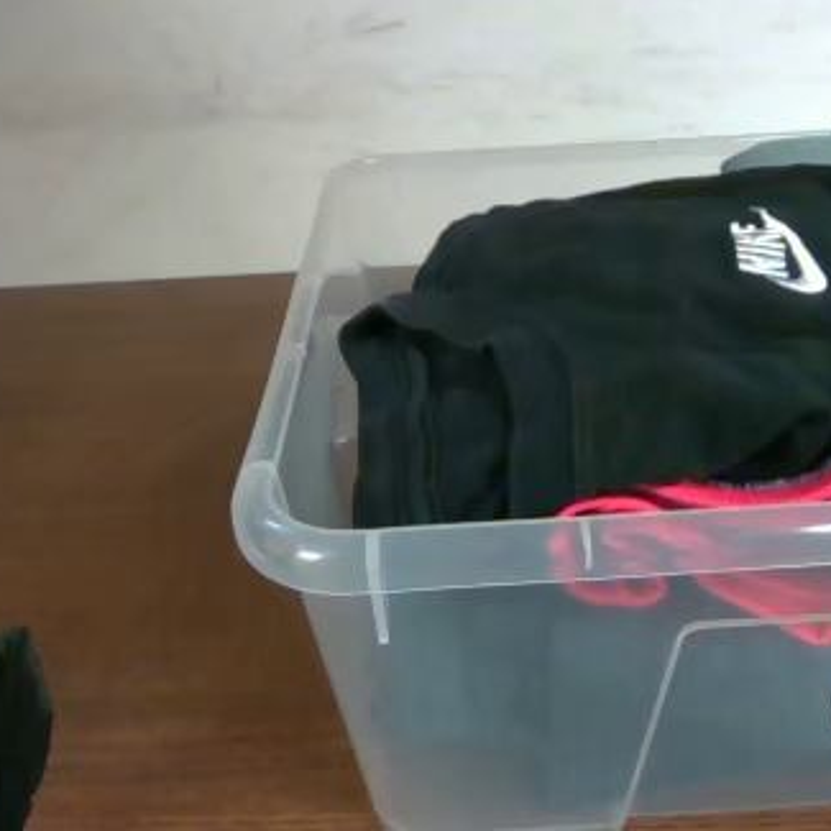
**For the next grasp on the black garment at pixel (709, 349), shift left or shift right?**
right

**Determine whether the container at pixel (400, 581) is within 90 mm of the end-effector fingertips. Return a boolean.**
true

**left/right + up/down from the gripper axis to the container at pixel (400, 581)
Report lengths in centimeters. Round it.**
1 cm left, 4 cm down

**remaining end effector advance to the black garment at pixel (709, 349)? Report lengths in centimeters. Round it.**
13 cm

